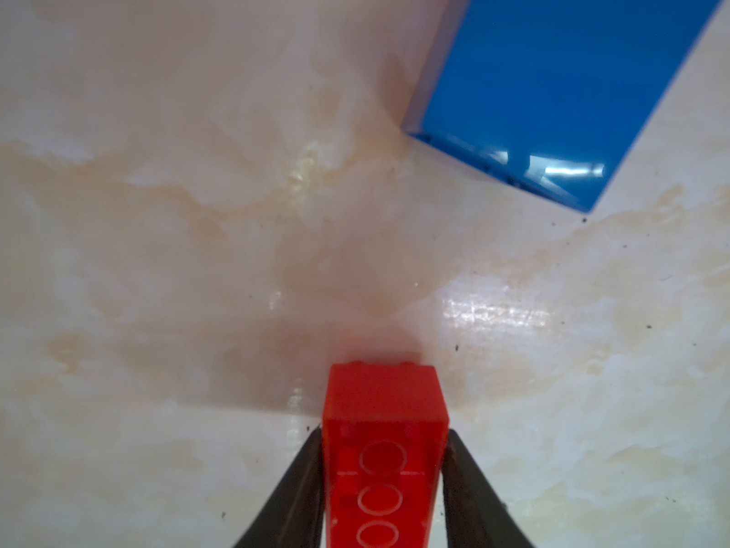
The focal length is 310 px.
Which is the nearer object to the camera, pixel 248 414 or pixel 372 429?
pixel 372 429

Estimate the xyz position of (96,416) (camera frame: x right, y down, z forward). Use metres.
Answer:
(-0.088, 0.044, 0.108)

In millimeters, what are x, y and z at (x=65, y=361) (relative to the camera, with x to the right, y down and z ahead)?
(-90, 25, 100)

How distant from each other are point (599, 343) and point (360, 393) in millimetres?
77

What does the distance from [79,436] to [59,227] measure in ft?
0.235

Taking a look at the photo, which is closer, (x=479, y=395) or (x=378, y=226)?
(x=378, y=226)

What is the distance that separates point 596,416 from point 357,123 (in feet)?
0.398

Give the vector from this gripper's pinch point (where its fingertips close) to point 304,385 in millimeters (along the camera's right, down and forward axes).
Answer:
(-26, -15, 6)

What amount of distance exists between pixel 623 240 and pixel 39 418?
0.619 ft

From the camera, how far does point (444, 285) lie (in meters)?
0.087

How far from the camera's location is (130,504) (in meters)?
0.126

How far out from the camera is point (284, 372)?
0.100 m

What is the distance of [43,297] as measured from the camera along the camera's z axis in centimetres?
9.1

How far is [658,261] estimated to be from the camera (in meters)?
0.082

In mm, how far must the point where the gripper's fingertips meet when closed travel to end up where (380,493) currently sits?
15

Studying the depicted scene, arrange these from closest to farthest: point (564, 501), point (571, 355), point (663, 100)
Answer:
point (663, 100), point (571, 355), point (564, 501)

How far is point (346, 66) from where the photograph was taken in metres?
0.067

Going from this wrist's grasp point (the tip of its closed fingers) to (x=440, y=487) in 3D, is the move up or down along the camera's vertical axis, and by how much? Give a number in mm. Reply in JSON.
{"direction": "down", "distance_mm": 28}

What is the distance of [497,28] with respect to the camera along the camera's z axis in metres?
0.039

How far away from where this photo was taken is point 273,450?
0.113 metres

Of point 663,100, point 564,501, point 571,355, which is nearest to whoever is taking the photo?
point 663,100

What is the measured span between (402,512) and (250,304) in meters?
0.069

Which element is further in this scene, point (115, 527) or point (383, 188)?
point (115, 527)

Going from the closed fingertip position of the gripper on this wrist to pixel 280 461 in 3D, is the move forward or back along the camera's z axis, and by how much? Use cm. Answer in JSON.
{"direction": "forward", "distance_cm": 2.0}

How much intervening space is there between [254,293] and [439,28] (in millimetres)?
76

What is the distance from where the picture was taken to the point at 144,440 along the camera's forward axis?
112mm

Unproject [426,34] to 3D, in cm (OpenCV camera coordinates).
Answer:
(1.4, -4.8, 6.4)
